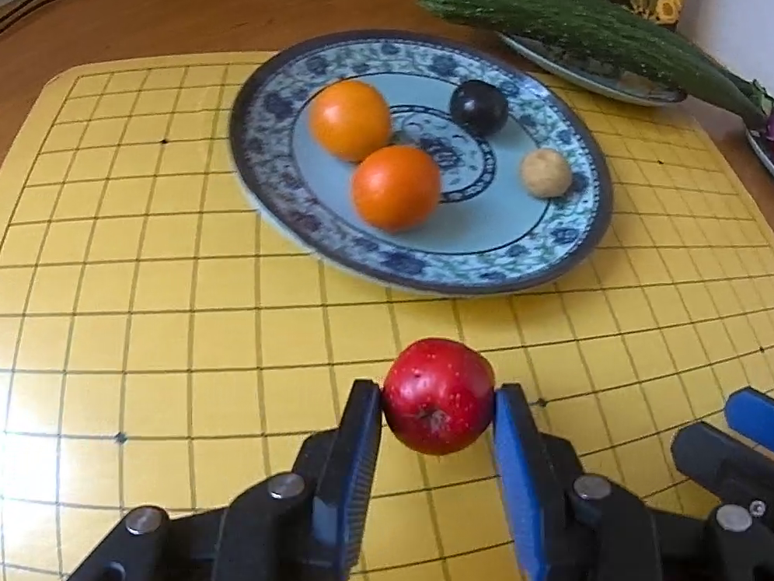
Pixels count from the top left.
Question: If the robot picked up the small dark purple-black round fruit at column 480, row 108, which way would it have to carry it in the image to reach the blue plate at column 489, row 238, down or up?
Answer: Down

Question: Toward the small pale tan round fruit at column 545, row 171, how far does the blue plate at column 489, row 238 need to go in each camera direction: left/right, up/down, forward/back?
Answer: Right: 2.6 centimeters / up: 3.0 centimeters / forward: 0.9 centimeters

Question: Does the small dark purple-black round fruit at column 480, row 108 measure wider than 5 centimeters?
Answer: No

